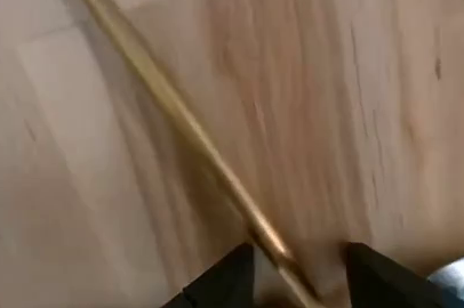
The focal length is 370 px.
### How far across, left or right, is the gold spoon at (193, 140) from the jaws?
left by 2.9 centimetres

